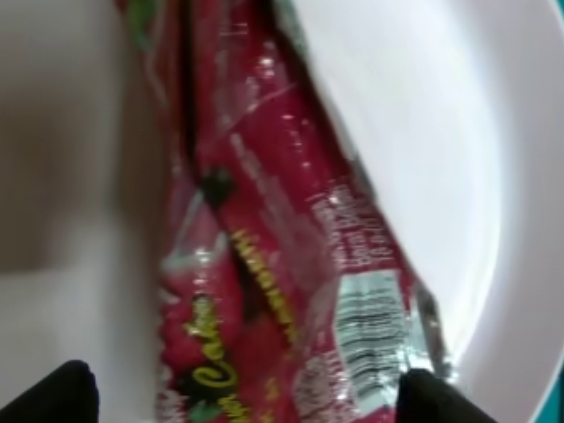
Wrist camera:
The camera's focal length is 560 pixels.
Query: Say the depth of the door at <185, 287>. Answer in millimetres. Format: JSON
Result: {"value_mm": null}
Query: Where in the image do you see a wrapper, and how far from the camera (in millimetres)? Format: JSON
Result: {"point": [247, 229], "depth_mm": 97}
Query: What distance separates point <41, 275> from the camera, in millimetres? Format: JSON
Result: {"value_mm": 115}
